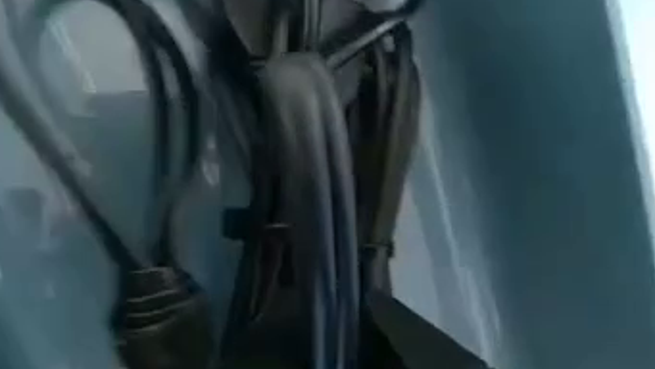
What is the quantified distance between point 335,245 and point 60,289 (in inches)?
3.27

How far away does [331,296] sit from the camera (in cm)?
8.0

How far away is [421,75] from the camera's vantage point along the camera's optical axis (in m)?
0.151

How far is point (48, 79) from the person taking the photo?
0.428 ft

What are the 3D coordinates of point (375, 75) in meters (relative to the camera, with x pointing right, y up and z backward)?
(0.010, 0.023, -0.133)

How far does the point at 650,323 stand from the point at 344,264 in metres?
0.082

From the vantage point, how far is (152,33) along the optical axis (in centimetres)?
13.4

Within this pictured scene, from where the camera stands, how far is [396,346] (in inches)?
3.22

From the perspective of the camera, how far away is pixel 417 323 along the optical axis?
9.0 centimetres

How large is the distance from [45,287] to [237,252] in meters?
0.044

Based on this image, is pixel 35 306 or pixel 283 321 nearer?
pixel 283 321

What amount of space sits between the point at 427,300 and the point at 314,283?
85 mm

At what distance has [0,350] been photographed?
0.427ft

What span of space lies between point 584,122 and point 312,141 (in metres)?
0.074

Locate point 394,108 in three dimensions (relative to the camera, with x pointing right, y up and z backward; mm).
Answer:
(13, 16, -131)

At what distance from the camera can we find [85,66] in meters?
0.132

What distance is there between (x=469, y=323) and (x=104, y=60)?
10.9cm

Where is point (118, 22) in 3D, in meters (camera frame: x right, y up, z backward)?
(-0.046, 0.035, -0.133)

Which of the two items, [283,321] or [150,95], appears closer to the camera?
[283,321]

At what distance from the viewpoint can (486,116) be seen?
5.77 inches
